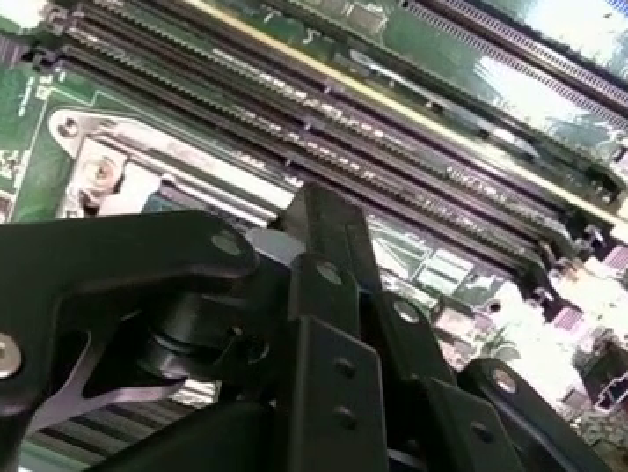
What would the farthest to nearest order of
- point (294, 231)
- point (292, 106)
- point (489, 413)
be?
point (292, 106), point (294, 231), point (489, 413)

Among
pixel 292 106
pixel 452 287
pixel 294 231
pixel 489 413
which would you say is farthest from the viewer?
pixel 452 287

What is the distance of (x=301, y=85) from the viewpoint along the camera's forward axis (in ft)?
0.55

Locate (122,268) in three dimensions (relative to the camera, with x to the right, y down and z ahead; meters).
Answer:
(-0.027, 0.005, 0.096)

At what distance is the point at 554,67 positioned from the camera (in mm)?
161

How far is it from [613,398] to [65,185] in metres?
0.17

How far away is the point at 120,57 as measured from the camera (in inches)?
6.66

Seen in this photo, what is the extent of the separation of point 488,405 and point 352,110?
0.288 ft

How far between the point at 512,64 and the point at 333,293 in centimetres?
7.6

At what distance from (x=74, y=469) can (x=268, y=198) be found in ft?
0.40

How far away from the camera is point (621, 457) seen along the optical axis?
0.723 feet

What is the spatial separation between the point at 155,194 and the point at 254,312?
80 mm

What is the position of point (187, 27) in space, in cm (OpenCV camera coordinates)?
(-2.9, -4.8, 16.1)

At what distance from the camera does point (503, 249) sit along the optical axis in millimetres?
192

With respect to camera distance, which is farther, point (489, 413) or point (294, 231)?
point (294, 231)

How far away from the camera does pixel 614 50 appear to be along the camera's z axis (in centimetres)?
16.8

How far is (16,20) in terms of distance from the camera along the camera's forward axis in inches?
5.78

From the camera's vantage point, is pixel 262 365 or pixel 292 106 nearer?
pixel 262 365

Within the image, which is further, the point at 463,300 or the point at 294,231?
the point at 463,300

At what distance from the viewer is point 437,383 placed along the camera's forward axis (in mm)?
104

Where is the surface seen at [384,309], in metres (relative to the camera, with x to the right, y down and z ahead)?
(0.012, 0.013, 0.125)

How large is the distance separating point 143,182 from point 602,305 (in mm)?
132

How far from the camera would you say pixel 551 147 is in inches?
6.81
